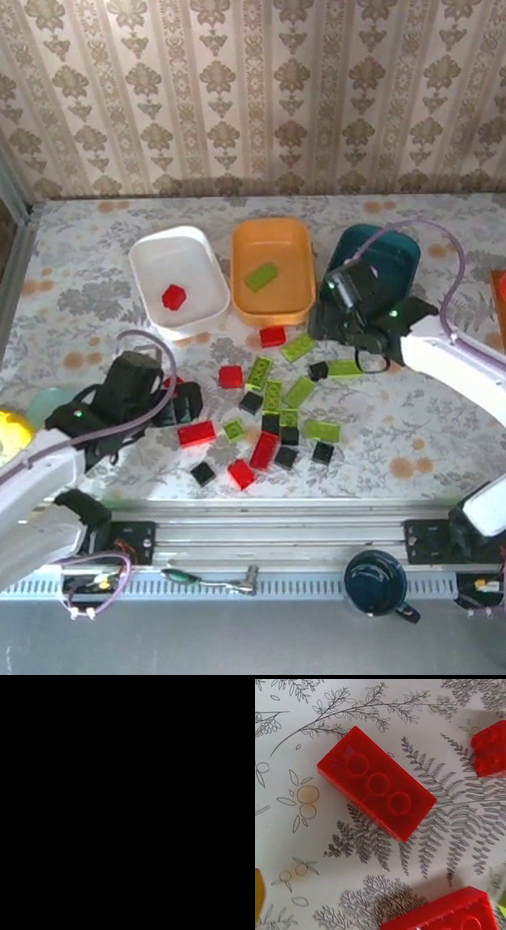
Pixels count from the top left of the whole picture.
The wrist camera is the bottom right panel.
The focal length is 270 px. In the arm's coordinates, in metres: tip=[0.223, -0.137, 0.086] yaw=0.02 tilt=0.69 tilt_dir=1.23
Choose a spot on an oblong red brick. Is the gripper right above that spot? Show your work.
Oblong red brick: pixel (376, 792)
Where the gripper would land: (359, 860)
Error right in the picture ≈ 0.006 m
Error up in the picture ≈ 0.039 m
Picture right, in the arm's axes = (cos(yaw), sin(yaw)) = (cos(0.02), sin(0.02)) = (1.000, 0.020)
Picture up, in the arm's axes = (-sin(yaw), cos(yaw)) = (-0.020, 1.000)
Move = error right * picture right + error up * picture up = 0.006 * (1.000, 0.020) + 0.039 * (-0.020, 1.000) = (0.005, 0.039) m
New position = tip + move = (0.223, -0.137) + (0.005, 0.039) = (0.228, -0.098) m
Distance to move = sqrt(0.005^2 + 0.039^2) = 0.039 m
Lined up (within 0.02 m)? 0.039 >= 0.02, so no
